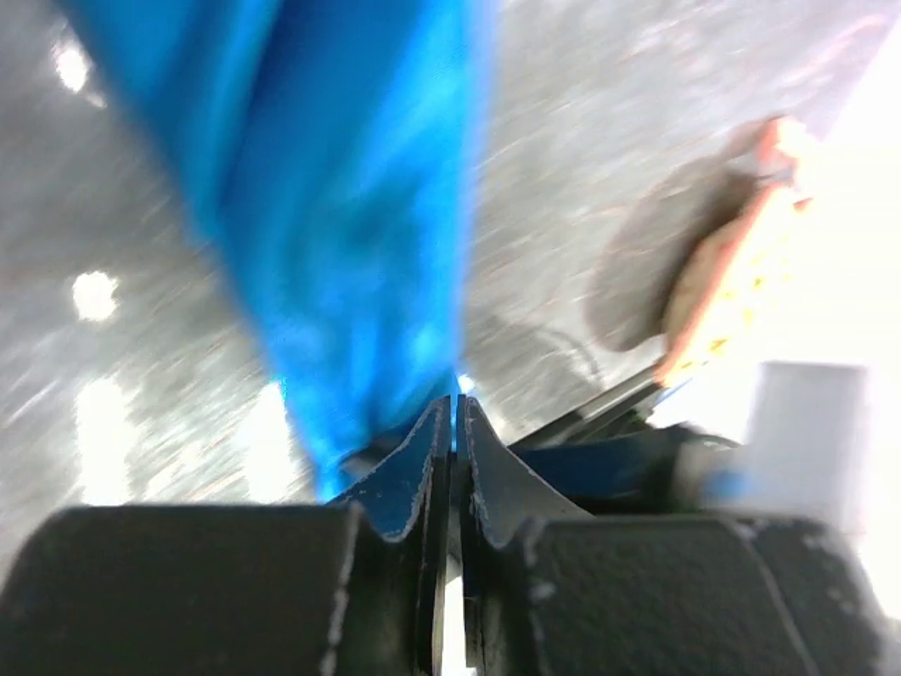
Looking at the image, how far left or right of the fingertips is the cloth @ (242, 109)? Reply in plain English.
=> Should be 4.6 centimetres left.
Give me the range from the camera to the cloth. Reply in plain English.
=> 12.0 centimetres or so.
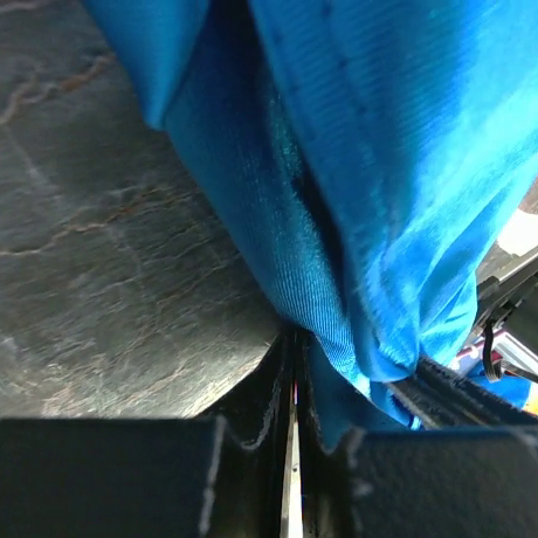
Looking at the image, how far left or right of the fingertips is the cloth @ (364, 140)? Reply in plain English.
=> Should be 1.3 centimetres right.
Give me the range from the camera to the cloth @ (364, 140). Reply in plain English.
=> 7.9 centimetres or so.
